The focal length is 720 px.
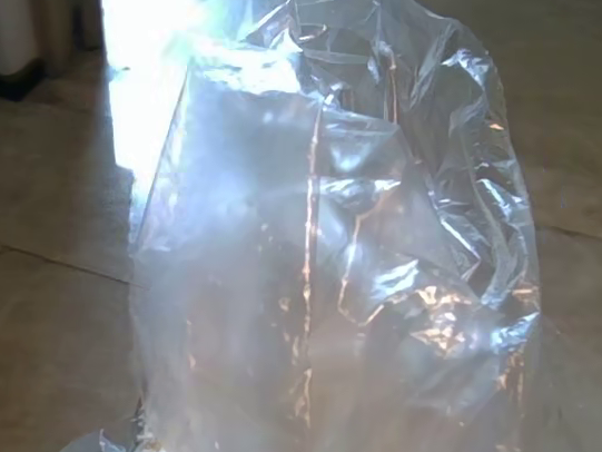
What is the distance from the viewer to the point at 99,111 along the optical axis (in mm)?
1349

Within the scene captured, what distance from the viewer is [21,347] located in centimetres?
91.8

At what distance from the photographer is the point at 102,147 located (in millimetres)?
1265

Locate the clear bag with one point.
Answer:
(343, 255)

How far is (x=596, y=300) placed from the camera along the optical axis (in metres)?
1.11

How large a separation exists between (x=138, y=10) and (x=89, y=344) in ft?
3.24

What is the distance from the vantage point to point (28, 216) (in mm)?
1111

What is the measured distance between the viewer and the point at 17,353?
0.91 metres

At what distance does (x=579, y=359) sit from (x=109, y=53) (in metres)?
1.06

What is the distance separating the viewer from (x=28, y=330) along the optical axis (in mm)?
940

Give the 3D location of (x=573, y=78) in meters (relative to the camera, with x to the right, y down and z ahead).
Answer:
(0.543, -0.295, 1.608)

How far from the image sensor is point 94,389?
88.3 centimetres

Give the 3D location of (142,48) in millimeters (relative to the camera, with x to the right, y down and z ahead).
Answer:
(-339, -374, 1535)
